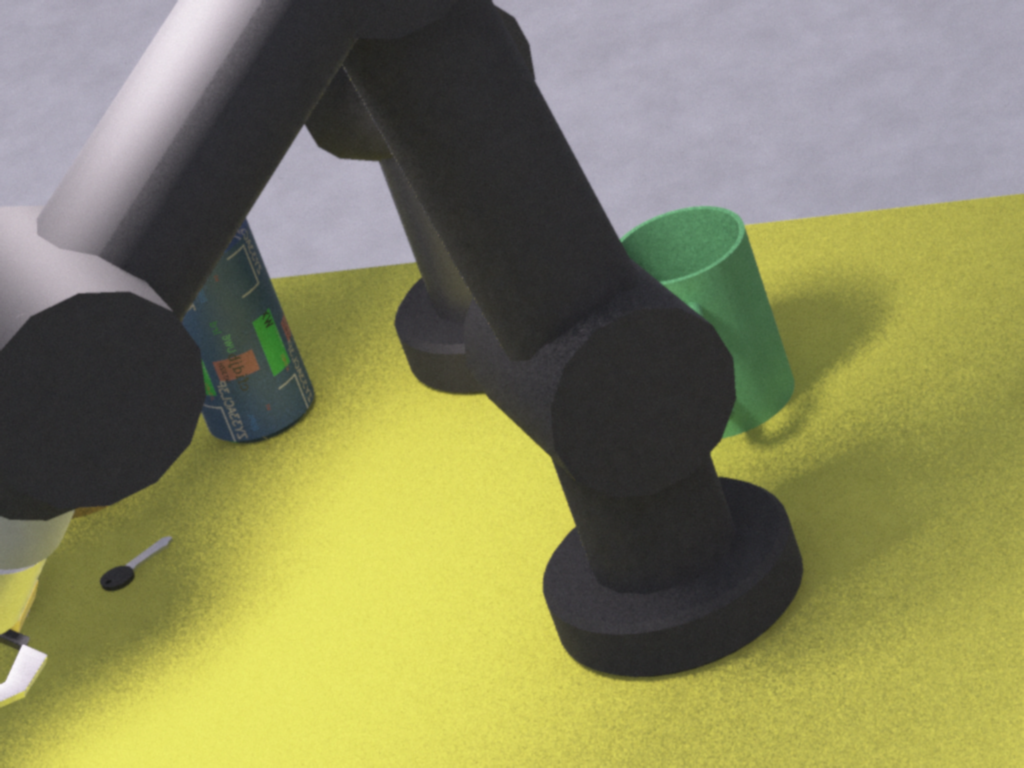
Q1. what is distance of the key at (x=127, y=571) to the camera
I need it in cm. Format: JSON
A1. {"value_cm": 231}

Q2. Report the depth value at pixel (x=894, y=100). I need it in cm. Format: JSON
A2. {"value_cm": 383}

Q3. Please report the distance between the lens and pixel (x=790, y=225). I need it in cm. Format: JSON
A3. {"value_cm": 242}

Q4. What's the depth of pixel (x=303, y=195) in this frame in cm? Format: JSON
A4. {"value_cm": 404}

